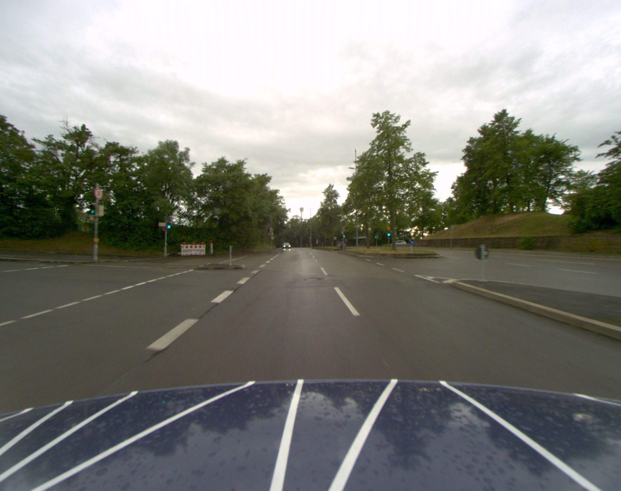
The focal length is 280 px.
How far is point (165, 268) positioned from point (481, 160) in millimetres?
44621

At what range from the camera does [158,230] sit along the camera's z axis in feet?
80.0

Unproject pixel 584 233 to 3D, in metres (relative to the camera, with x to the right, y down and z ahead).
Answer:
(20.41, -0.93, 21.40)

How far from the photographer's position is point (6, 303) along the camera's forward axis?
245 inches

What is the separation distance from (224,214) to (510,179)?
122 feet

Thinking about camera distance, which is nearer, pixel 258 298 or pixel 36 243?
pixel 258 298

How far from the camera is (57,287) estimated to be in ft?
26.5

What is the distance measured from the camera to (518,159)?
1424 inches

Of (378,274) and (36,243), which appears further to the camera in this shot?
(36,243)

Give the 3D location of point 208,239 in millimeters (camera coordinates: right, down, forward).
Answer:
(-10181, -648, 27140)

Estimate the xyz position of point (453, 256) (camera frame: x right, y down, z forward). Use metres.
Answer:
(10.15, 0.75, 20.22)

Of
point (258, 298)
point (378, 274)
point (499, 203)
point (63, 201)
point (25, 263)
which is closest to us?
point (258, 298)

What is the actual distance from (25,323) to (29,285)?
4183 mm

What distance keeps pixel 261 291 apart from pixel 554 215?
32.5m

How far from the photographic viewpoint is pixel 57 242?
22501 millimetres

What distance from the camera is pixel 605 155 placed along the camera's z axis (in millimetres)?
20729

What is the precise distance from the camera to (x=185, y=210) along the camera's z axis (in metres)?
27.3

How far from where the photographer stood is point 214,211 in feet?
91.2

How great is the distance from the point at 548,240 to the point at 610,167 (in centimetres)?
648

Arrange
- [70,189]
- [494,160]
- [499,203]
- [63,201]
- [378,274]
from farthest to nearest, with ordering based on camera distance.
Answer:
[499,203] → [494,160] → [63,201] → [70,189] → [378,274]

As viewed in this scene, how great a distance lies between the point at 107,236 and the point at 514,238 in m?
38.1

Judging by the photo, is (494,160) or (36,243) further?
(494,160)

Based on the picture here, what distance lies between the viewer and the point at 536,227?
1099 inches
